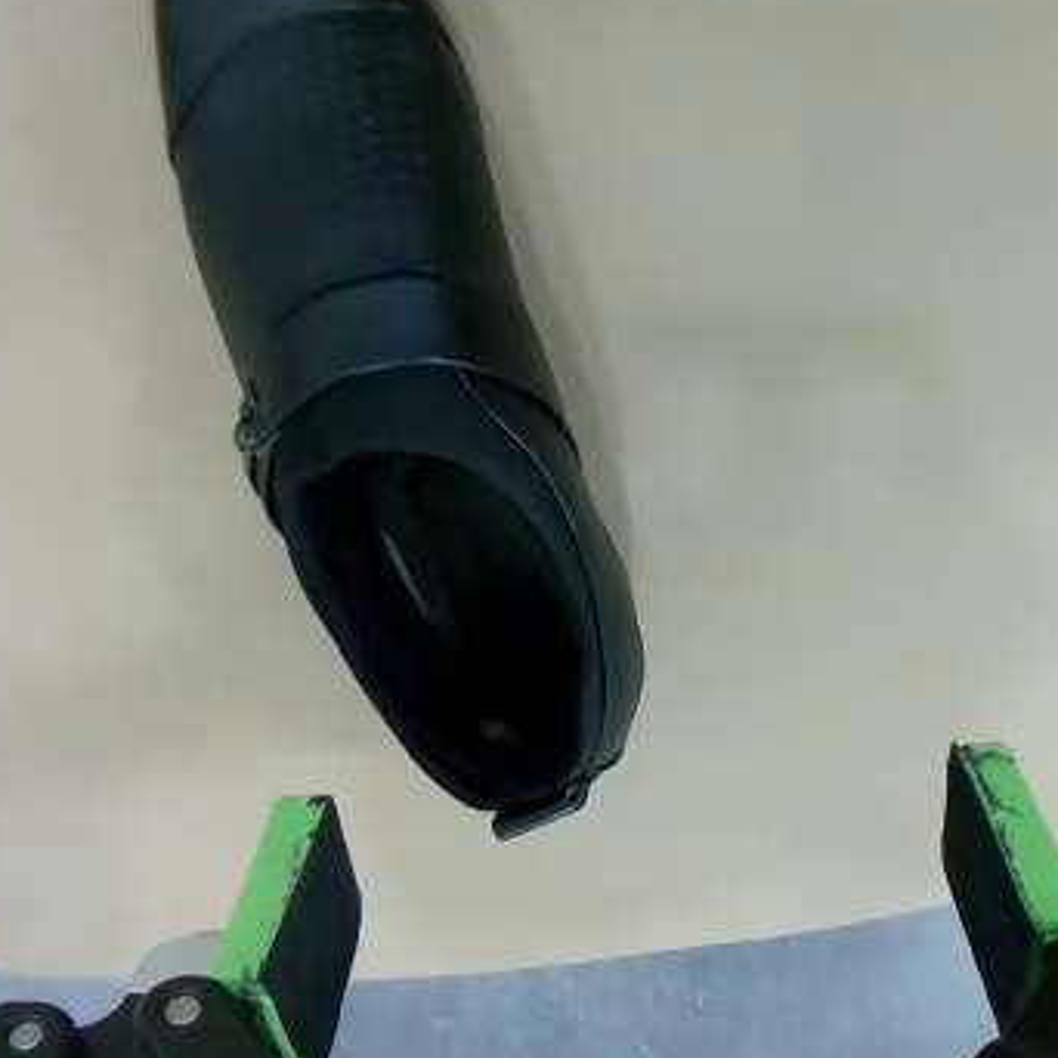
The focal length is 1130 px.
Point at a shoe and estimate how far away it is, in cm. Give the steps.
Pixel: (505, 626)
Endpoints: (241, 372), (515, 284)
Size in the image = sqrt((515 - 241)^2 + (372 - 284)^2) = 288 px
Real size: about 6.9 cm
Depth = focal length * real size / size in the image = 1130 * 6.9 / 288 = 27.1 cm
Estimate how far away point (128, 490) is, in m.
0.338
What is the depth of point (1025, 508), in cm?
34.7
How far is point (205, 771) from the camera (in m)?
0.368
